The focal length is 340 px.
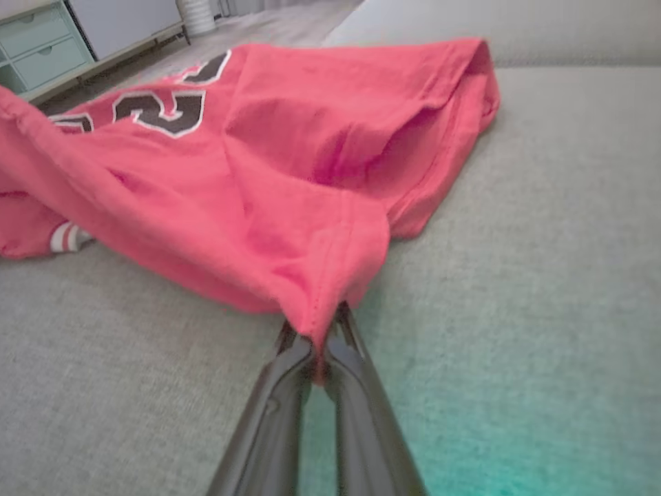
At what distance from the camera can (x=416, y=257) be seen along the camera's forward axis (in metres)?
0.136

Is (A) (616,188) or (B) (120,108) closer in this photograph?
(A) (616,188)

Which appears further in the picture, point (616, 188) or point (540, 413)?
point (616, 188)

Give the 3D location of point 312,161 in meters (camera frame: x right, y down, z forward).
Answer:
(-0.008, -0.039, 0.159)

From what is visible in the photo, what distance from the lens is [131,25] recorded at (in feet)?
7.071

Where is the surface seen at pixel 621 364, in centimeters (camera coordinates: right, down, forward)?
(8.6, 3.4, 9.8)

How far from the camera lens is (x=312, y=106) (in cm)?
16.1

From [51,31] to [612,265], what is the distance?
2.484 metres

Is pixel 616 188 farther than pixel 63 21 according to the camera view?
No

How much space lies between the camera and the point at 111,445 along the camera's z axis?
0.342ft

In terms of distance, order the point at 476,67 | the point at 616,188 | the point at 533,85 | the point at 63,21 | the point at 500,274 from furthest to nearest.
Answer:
the point at 63,21 → the point at 533,85 → the point at 476,67 → the point at 616,188 → the point at 500,274

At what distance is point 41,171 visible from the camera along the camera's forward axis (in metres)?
0.165

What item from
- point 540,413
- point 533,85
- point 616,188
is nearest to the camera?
point 540,413

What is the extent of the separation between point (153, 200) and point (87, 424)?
92mm

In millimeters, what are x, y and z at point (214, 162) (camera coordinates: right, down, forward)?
(-60, -44, 175)

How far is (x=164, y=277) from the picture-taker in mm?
150

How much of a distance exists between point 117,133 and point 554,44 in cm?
49.3

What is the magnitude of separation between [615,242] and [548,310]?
0.145 ft

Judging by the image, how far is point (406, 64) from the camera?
0.208 m

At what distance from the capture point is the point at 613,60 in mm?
411

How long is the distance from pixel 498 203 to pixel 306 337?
4.40 inches

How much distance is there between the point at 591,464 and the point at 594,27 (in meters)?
0.547

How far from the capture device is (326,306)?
90 millimetres
